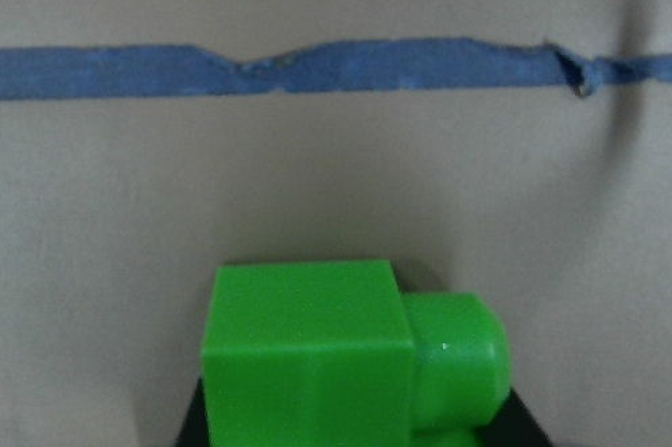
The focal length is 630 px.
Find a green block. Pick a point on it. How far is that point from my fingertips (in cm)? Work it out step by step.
Where the fingertips would meet: at (351, 407), depth ≈ 16.0 cm
Green block: at (327, 366), depth ≈ 11.2 cm
Forward = object depth - fingertip depth = 11.2 - 16.0 = -4.8 cm
Right of the fingertips ≈ -0.8 cm
Down from the fingertips ≈ -2.4 cm
Distance = √(forward² + right² + down²) = √((-4.8)² + (-0.8)² + (-2.4)²) = 5.4 cm
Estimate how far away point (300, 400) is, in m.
0.114
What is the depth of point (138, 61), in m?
0.122
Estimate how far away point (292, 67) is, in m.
0.123
